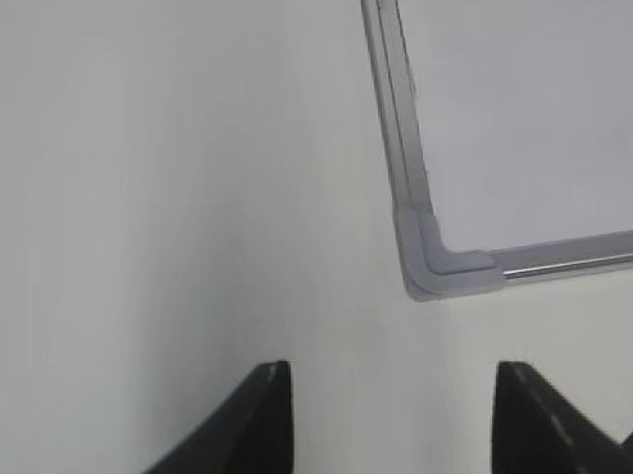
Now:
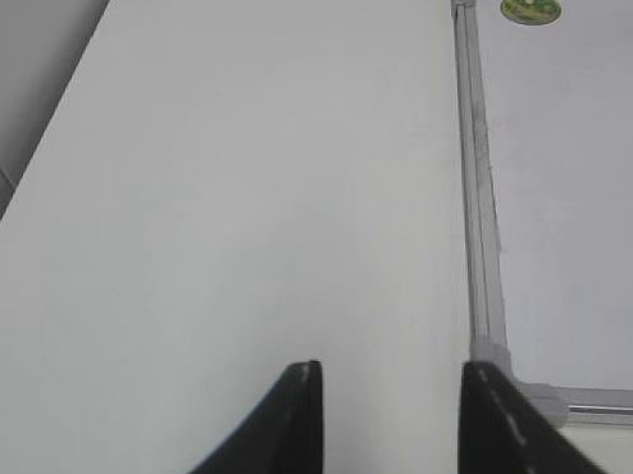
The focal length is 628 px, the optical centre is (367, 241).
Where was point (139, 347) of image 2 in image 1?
[12, 286]
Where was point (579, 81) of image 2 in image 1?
out of view
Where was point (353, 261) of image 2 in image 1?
[242, 135]
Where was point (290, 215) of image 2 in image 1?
[154, 84]
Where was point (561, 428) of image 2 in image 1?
[497, 295]
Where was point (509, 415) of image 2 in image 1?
on the gripper
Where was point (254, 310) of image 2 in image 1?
[137, 218]
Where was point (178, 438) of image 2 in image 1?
[85, 383]
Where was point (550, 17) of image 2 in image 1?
out of view
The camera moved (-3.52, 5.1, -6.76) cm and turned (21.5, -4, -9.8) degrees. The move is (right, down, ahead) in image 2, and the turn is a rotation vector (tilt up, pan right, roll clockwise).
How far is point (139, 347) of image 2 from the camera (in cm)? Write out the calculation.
Match in image 1: (12, 286)
Lens distortion: small
Corrected for the turn = (12, 286) rotated by (-21.5, 4, 9.8) degrees = (18, 470)
Disparity in y = 470 - 347 = 123 px
Pixels from centre = 470 - 241 = 229 px
Depth = (focal length * move down - pixels from centre * move ahead) / disparity = (628 * 5.1 - 229 * (-6.76)) / 123 = (3202.8 - (-1548.04)) / 123 = 4750.84 / 123 = 38.6 cm
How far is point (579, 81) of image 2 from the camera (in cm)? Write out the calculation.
Match in image 1: out of view, so can't triangulate
Depth by eye: about 52.4 cm
